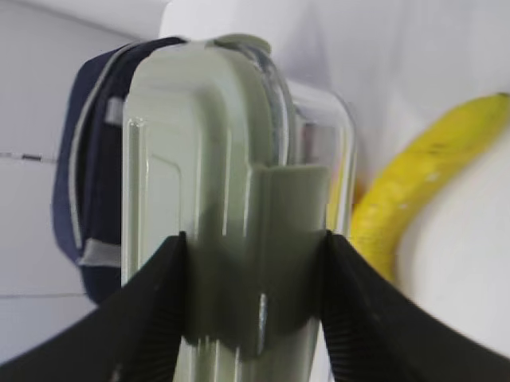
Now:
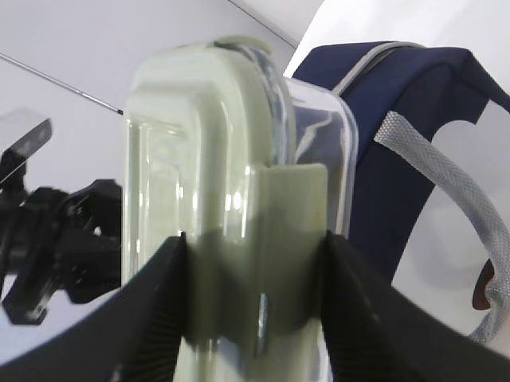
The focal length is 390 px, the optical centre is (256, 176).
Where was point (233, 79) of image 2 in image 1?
moved
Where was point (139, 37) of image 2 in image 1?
[17, 78]
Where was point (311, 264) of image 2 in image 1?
on the gripper
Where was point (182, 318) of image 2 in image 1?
on the gripper
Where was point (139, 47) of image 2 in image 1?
[19, 87]
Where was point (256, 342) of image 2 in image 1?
moved
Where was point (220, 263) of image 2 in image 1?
moved
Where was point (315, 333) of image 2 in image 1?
moved
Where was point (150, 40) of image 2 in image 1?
[28, 78]
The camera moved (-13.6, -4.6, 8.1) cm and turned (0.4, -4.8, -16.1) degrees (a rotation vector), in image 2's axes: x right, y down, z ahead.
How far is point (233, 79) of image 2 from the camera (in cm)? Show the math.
Same point in image 1: it moved, so can't triangulate
Depth ≈ 9.9 cm
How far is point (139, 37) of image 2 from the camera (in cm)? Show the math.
Same point in image 1: (17, 78)
Lens distortion: small
Without the rotation = (17, 78) rotated by (-0.4, 4.8, 16.1) degrees = (94, 30)
Disparity in x = 94 − 139 = -45 px
Pixels from centre = 94 − 256 = -162 px
Depth = (focal length × move right − pixels from centre × move ahead) ÷ disparity = (390 × (-13.6) − (-162) × 8.1) ÷ (-45) = (-5304 − (-1312.2)) ÷ (-45) = -3991.8 ÷ (-45) = 88.7 cm
